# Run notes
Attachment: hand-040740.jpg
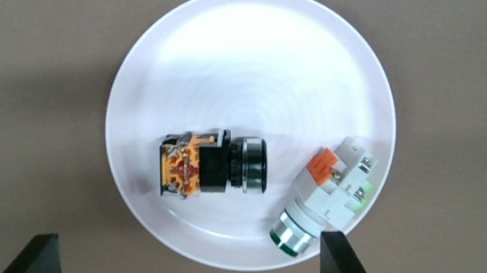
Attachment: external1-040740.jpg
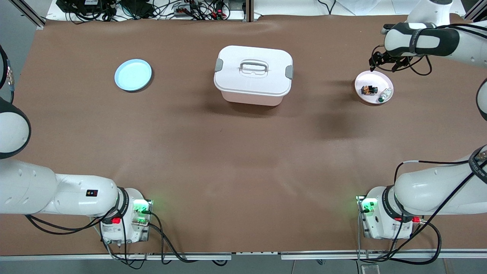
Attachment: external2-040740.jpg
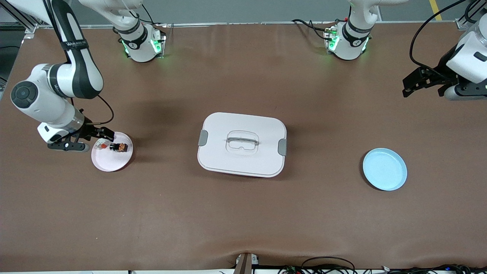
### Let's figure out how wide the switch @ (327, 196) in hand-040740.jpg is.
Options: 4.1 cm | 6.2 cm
4.1 cm

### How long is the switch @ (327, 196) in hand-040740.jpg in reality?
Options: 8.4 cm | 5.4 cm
8.4 cm

